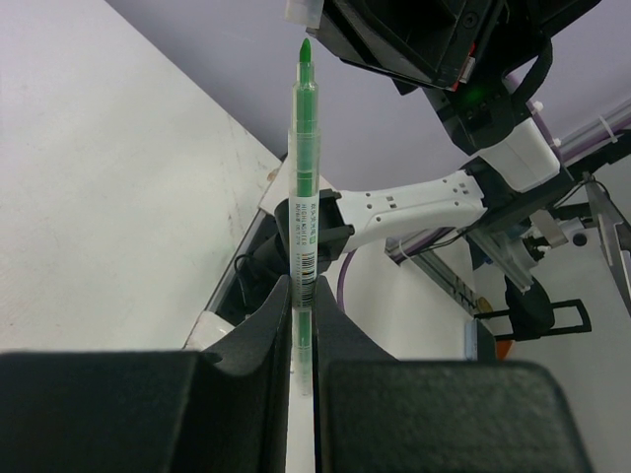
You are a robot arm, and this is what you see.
| the surface at [113, 190] compared to the green pen near [304, 177], nearer | The green pen near [304, 177]. |
| camera depth of the surface at [449, 215] | 469 millimeters. |
| range to the surface at [142, 240] | 426 millimeters. |
| camera-nearest of the surface at [558, 265] and the surface at [106, 173] | The surface at [106, 173]. |
| the surface at [106, 173] / the green pen near [304, 177] distance | 401 millimeters. |
| farthest of the surface at [585, 186] and the surface at [54, 55] | The surface at [585, 186]. |
